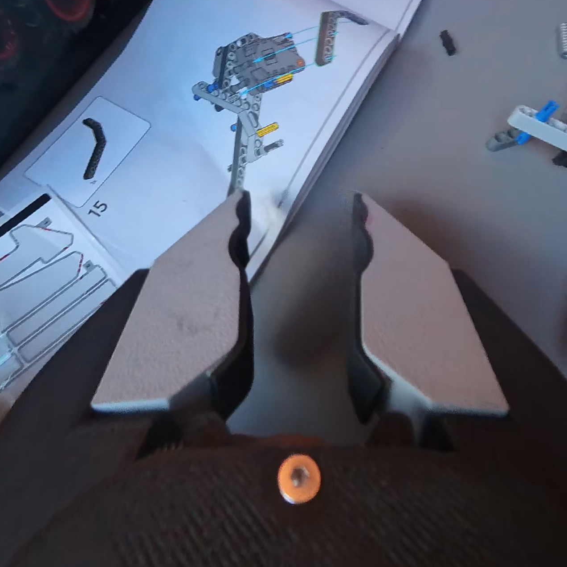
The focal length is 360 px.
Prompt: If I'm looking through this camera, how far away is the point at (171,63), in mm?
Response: 178 mm.

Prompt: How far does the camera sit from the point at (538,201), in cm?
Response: 17.3 cm.

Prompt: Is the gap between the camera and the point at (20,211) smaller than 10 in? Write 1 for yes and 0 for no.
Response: 1

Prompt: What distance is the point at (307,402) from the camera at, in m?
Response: 0.154 m.

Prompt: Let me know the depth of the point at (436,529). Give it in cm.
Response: 5.0 cm.

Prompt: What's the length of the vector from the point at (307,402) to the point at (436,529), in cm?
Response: 10.6 cm.

